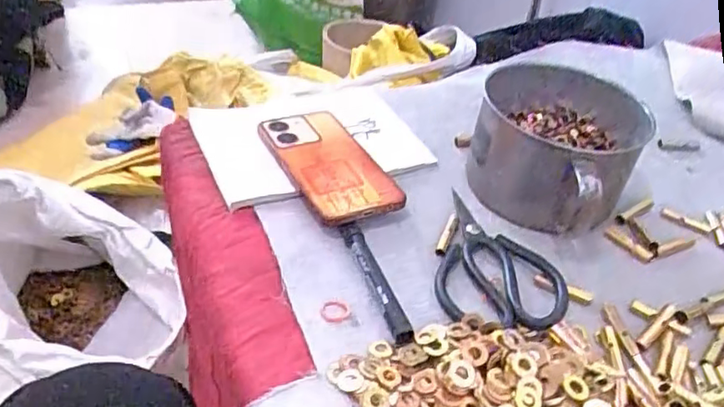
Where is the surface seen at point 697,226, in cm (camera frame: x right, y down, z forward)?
(28.9, 2.0, 52.2)

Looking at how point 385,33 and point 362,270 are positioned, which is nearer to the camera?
point 362,270

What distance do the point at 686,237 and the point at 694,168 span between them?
127 mm

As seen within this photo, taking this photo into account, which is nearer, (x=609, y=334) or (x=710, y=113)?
(x=609, y=334)

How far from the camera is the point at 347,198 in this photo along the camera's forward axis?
1.601ft

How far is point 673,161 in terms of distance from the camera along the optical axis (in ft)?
1.970

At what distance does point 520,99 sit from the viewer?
560mm

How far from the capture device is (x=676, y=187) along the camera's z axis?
578 mm

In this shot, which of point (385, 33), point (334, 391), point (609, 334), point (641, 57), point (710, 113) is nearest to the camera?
point (334, 391)

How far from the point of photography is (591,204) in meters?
0.448

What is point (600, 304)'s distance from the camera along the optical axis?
1.483 feet

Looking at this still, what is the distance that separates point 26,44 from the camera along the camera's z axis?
43.17 inches

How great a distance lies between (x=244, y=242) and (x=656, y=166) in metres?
0.397

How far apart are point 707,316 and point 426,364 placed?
22.3cm

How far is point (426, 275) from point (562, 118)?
0.219 m

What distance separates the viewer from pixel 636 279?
18.64 inches

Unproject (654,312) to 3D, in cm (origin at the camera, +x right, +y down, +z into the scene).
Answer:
(21.4, 8.0, 44.5)

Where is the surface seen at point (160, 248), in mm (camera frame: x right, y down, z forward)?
(-231, 52, 698)

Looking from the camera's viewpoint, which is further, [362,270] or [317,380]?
[362,270]

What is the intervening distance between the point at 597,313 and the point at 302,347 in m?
0.217

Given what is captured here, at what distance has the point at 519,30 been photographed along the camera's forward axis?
0.932 meters

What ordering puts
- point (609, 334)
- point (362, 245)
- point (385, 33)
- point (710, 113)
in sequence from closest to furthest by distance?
point (609, 334) → point (362, 245) → point (710, 113) → point (385, 33)

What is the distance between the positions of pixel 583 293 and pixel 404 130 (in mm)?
219
